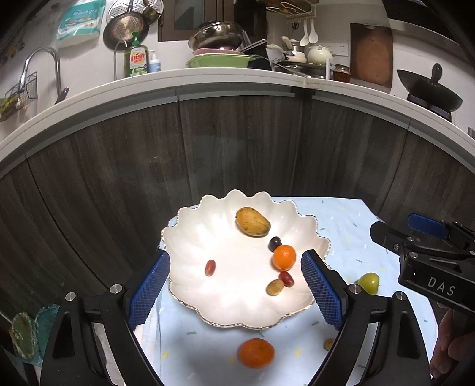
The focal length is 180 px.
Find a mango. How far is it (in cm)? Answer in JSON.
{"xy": [252, 222], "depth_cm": 35.7}
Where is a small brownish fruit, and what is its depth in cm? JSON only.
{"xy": [274, 287], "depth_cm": 25.6}
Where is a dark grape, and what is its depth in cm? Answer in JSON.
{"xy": [275, 243], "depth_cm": 33.0}
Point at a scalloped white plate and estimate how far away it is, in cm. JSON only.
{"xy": [190, 234], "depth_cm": 34.0}
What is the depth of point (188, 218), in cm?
34.8
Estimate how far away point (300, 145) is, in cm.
64.8
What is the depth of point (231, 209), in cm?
39.1
